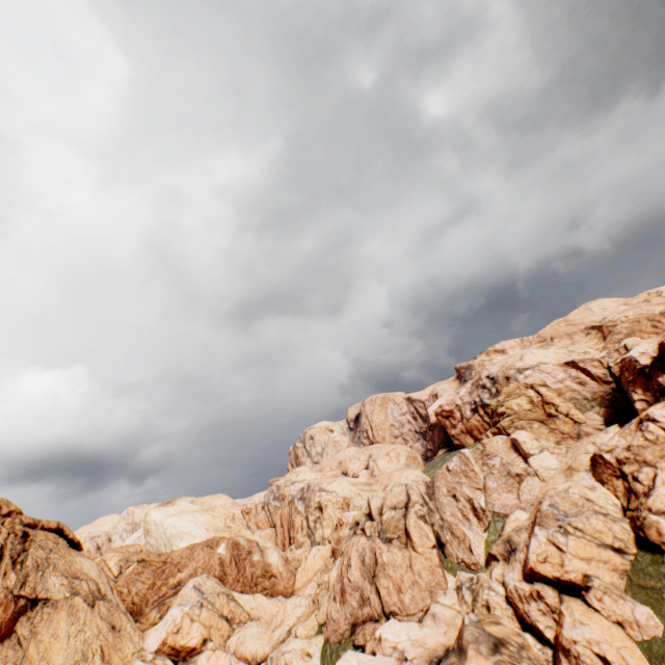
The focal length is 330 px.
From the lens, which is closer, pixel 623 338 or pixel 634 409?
pixel 634 409

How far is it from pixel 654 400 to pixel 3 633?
180ft

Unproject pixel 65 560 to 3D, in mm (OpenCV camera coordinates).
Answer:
(-29232, 25015, 36469)

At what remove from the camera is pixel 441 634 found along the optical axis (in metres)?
21.6

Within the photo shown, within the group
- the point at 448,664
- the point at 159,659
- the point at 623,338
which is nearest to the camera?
the point at 448,664

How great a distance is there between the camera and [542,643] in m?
18.7

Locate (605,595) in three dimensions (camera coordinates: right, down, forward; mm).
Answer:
(14407, 13913, 17562)

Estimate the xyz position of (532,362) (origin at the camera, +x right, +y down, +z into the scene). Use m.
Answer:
(45.57, 6.75, 75.75)

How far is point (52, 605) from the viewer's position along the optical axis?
106ft

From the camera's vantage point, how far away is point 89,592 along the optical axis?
35.7 meters

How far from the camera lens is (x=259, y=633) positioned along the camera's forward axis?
36.2 metres

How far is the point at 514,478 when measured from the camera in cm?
2809

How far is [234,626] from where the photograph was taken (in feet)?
128

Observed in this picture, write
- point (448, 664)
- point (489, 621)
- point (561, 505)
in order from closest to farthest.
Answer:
point (448, 664) < point (489, 621) < point (561, 505)

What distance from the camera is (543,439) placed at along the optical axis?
3005 cm

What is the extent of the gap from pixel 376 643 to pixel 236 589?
3078cm

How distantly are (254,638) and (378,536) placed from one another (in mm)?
19666

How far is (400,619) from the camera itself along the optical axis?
24109 mm

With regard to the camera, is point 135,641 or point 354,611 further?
point 135,641

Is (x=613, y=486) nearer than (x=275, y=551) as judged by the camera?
Yes

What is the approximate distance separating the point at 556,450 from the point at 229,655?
38.8m

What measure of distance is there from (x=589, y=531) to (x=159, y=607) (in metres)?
45.8

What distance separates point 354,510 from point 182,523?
32.4 m
